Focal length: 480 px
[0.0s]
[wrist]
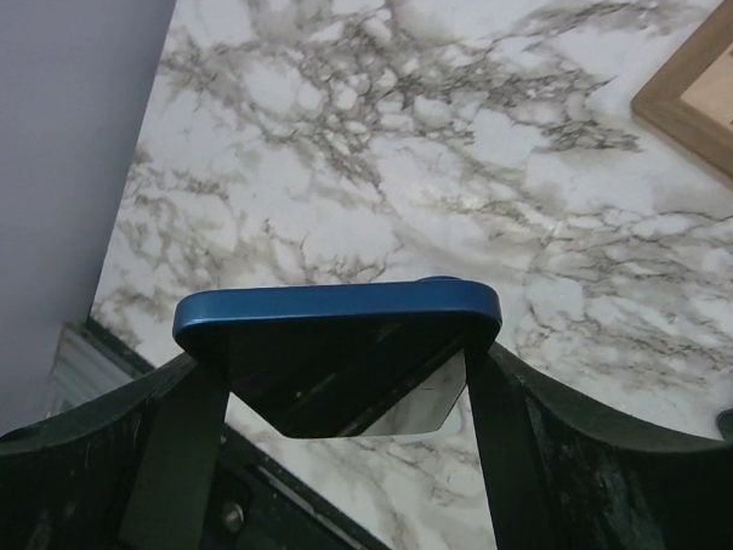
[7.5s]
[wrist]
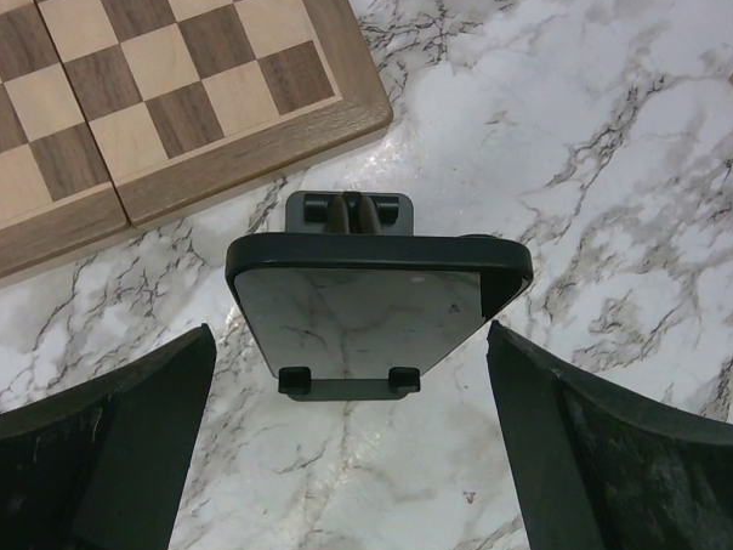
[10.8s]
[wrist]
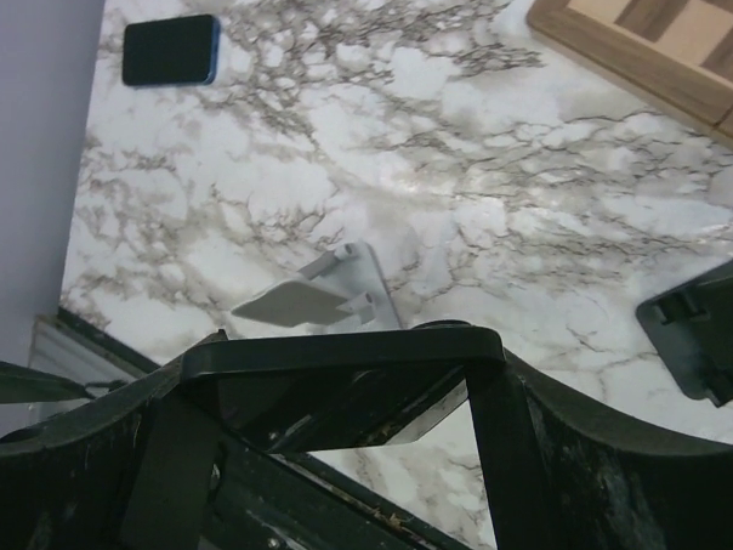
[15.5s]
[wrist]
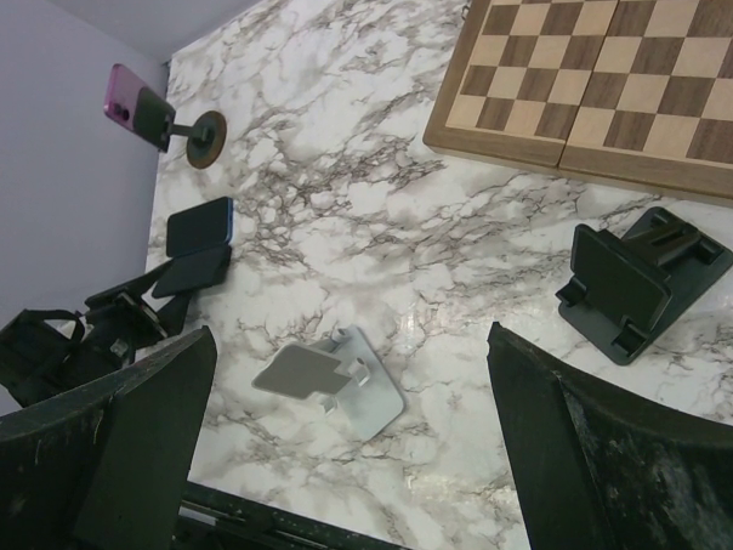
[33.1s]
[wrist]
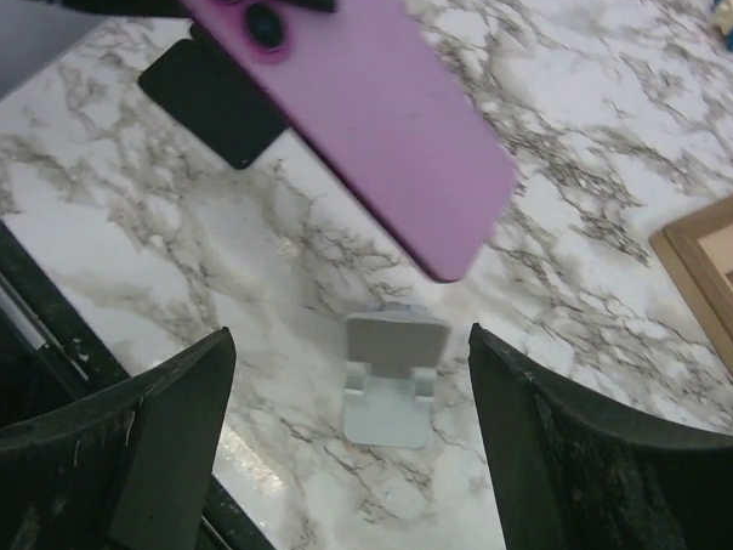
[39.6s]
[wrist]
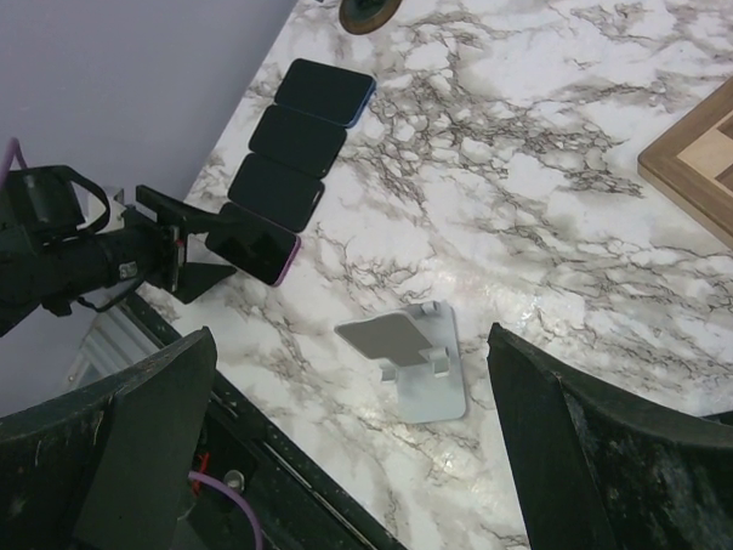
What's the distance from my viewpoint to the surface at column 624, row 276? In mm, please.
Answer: 398
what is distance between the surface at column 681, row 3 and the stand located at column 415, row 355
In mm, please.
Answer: 406
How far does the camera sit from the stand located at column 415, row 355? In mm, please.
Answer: 410
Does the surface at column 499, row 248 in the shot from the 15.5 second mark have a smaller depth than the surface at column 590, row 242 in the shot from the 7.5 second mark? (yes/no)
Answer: no
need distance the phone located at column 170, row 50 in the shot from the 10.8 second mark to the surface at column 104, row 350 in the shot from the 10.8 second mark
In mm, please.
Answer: 378
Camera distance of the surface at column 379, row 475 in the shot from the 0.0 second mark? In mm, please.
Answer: 421
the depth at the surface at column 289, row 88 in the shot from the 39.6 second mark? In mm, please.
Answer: 642
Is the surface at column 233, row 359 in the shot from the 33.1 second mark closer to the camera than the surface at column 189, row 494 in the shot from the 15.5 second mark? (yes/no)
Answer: yes
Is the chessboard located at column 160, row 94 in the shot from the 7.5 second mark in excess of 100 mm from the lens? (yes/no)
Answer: yes
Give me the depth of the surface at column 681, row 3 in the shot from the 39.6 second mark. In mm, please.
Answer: 435
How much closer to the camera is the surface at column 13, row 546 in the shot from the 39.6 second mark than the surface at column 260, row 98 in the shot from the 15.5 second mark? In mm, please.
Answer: 619
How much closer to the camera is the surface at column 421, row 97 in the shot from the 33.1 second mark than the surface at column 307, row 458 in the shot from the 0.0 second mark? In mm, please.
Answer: 275
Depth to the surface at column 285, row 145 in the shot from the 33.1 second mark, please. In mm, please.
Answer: 445
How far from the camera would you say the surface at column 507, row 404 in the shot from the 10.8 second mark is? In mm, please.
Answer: 98
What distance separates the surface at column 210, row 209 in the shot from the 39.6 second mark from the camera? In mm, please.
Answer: 670
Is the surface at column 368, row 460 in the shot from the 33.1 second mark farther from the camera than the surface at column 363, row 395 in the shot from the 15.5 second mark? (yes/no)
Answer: no
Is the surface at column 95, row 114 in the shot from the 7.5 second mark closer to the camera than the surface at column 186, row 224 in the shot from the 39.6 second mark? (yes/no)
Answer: yes
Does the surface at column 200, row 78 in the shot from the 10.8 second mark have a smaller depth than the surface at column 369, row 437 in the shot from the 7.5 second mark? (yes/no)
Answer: no
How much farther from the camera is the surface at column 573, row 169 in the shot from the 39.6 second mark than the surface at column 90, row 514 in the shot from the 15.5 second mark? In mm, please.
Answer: 357
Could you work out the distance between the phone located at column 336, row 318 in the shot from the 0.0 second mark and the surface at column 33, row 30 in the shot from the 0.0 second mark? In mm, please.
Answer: 612
